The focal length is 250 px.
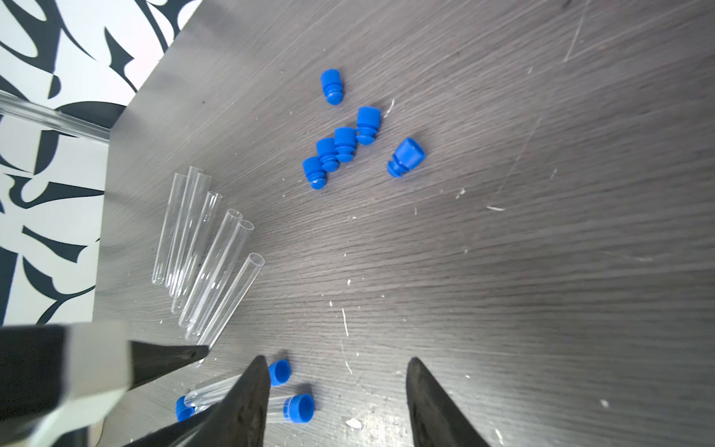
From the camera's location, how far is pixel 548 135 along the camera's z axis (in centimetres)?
11.7

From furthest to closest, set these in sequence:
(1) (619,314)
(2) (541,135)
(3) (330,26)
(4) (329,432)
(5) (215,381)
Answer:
(5) (215,381), (3) (330,26), (4) (329,432), (2) (541,135), (1) (619,314)

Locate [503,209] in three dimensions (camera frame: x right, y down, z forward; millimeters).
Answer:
(79, -7, 124)

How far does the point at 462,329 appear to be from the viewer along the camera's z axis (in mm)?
129

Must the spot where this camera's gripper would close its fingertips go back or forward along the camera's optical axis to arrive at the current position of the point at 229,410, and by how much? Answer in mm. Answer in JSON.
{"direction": "back", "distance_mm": 22}

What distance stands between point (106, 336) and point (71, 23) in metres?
0.617

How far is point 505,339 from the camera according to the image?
0.386ft

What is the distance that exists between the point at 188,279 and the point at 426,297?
0.286m

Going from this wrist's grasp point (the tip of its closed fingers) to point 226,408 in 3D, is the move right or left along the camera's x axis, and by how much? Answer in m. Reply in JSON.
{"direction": "left", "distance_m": 0.035}

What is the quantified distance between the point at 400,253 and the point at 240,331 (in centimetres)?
17.7

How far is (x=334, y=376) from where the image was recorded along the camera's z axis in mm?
174

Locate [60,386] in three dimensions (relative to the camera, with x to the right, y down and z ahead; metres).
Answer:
(-0.101, 0.053, 0.089)

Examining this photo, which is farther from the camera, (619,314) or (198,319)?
(198,319)

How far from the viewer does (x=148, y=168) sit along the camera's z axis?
461mm

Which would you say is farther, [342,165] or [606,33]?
[342,165]

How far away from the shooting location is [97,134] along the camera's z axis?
2.143 feet

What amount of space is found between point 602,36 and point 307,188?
183 mm

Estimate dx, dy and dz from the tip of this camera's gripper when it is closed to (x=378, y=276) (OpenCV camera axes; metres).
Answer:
(0.020, -0.020, 0.066)

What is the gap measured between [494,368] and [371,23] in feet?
0.733

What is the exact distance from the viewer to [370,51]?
0.187 m

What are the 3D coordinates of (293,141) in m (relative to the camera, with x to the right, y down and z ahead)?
(-0.047, -0.071, 0.227)

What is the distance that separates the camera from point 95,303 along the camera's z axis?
57.9cm

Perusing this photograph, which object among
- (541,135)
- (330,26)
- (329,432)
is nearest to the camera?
(541,135)

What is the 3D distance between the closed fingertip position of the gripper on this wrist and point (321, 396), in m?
0.105

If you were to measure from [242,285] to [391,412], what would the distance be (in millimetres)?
167

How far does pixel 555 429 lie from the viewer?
10.4cm

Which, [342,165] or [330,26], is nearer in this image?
[342,165]
